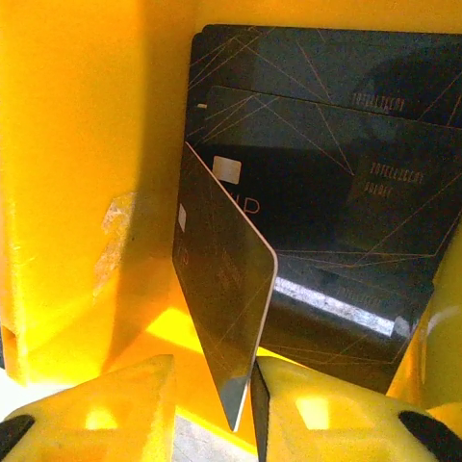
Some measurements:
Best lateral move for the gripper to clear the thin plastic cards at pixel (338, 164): left.
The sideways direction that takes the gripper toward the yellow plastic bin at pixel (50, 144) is left.
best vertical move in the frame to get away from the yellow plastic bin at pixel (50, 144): down
